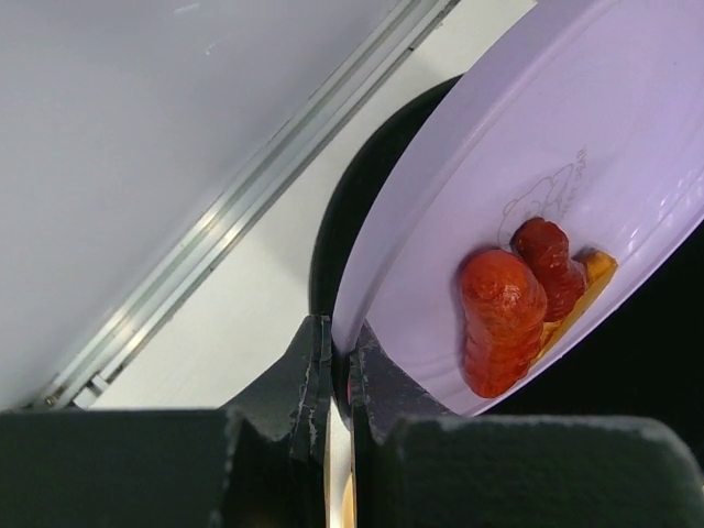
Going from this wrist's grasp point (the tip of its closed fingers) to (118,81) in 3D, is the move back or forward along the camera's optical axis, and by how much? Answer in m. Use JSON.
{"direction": "forward", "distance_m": 0.112}

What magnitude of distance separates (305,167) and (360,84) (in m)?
0.10

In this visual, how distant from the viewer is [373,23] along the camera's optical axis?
456mm

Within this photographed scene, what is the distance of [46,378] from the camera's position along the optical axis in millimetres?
469

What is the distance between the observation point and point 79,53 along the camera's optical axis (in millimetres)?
229

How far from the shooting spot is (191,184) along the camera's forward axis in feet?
1.35

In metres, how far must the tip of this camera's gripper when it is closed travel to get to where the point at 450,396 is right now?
0.08

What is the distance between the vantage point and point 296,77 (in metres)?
0.42

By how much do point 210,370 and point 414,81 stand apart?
1.174 feet

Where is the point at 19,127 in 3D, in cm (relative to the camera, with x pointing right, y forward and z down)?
(-16.4, 23.2, -6.7)

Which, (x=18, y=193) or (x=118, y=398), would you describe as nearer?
(x=18, y=193)

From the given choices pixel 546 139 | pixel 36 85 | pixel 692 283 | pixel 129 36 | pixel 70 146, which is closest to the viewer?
pixel 546 139

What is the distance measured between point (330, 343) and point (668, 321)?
293mm

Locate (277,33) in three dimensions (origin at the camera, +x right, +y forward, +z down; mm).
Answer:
(-54, 349, -168)

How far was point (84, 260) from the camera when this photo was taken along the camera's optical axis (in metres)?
0.37

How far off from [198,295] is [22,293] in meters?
0.17

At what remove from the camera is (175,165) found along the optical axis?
0.37 meters

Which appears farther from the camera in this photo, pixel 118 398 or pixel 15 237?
pixel 118 398

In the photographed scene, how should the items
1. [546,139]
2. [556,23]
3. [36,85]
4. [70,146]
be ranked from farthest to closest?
[70,146] > [36,85] > [546,139] > [556,23]

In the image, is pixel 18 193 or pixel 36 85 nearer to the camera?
pixel 36 85

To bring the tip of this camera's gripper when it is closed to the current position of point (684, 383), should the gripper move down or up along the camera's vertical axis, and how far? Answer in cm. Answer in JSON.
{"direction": "down", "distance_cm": 5.3}

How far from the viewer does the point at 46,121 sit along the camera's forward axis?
0.24m

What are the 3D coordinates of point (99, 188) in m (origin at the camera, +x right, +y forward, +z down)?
(-0.169, 0.317, -0.050)

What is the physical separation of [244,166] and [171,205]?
0.09m

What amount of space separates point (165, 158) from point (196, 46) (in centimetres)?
9.4

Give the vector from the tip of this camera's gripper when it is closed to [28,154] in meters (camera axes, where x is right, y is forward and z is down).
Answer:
(-0.169, 0.101, -0.078)

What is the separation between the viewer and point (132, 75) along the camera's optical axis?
0.27m
